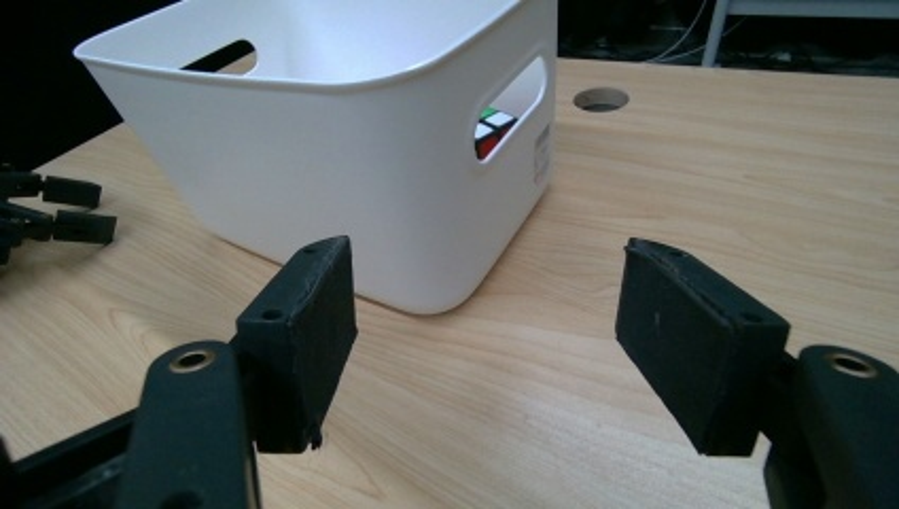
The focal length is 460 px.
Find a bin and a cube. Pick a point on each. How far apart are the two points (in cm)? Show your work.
Bin: at (350, 172), depth ≈ 20.1 cm
Cube: at (492, 128), depth ≈ 29.4 cm
Offset in the image plane ≈ 8.4 cm
Depth offset = 29.4 − 20.1 = 9.3 cm
Total distance = √(offset in the image plane² + depth offset²) = √(8.4² + 9.3²) = 12.5 cm
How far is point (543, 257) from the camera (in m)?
0.294
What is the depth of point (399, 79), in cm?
16.3
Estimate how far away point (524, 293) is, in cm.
27.5
